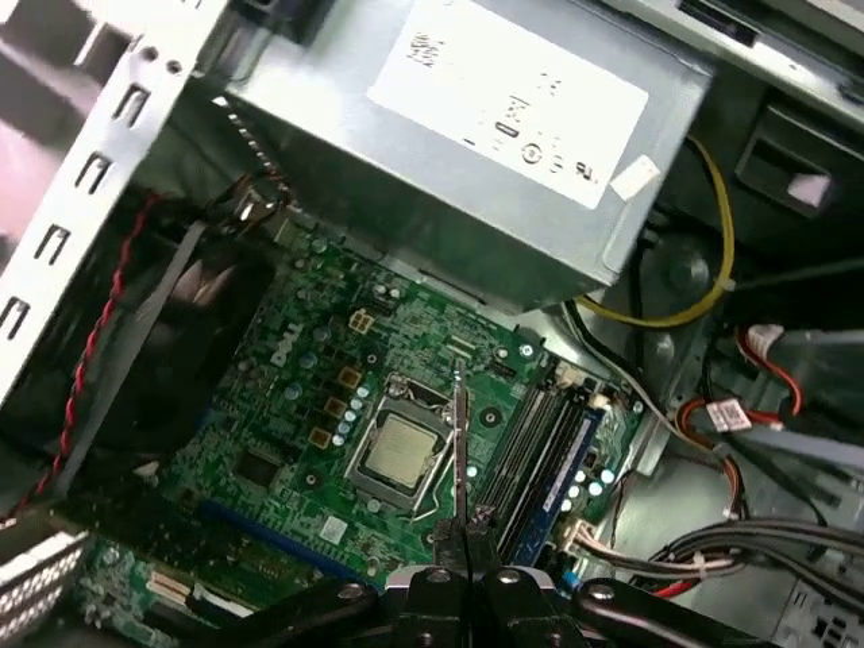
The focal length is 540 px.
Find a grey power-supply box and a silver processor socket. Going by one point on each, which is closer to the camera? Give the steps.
Grey power-supply box: pixel (473, 135), depth ≈ 16.6 cm
Silver processor socket: pixel (398, 452), depth ≈ 29.6 cm
Depths: 16.6 < 29.6
Answer: grey power-supply box
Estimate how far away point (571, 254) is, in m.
0.166
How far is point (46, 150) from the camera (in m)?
0.304
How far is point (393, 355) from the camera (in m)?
0.304
